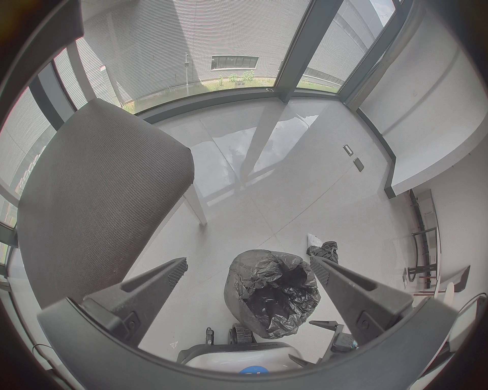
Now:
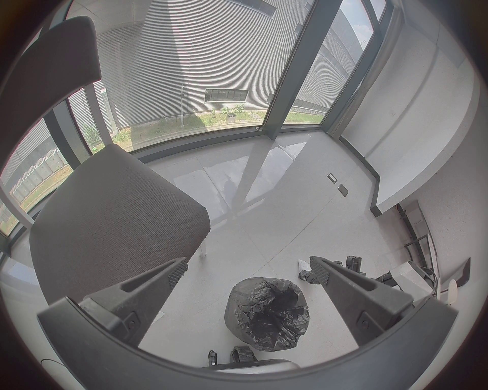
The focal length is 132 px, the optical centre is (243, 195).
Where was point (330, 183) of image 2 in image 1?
[345, 155]
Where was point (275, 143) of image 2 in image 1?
[287, 107]
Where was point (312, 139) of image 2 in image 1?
[328, 107]
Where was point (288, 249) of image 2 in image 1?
[297, 220]
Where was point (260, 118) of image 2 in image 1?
[271, 83]
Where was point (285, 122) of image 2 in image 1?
[298, 86]
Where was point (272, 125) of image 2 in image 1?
[284, 87]
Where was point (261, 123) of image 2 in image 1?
[271, 85]
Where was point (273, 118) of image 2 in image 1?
[285, 82]
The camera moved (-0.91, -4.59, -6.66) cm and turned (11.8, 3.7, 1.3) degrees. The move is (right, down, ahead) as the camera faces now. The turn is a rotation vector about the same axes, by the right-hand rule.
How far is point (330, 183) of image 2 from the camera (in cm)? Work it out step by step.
Match in image 1: (345, 155)
Lens distortion: too large to triangulate
Depth: about 113.6 cm
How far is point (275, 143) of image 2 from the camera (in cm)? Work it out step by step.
Match in image 1: (287, 107)
Lens distortion: too large to triangulate
Depth: about 122.5 cm
